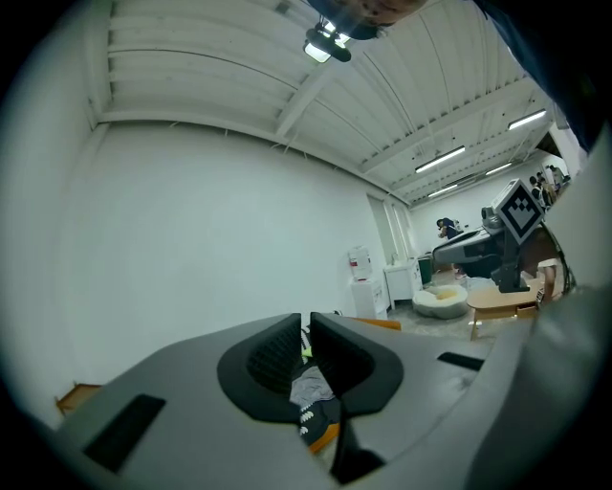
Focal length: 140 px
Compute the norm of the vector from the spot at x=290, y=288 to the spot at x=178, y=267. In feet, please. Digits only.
3.1
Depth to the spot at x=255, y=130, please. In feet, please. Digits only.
4.5
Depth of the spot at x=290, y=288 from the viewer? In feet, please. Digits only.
4.3
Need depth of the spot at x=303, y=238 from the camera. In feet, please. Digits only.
5.2
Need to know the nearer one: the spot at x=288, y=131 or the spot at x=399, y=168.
spot at x=288, y=131
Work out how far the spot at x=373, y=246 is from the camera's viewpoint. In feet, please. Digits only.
8.0
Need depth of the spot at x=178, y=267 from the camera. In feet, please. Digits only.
2.7
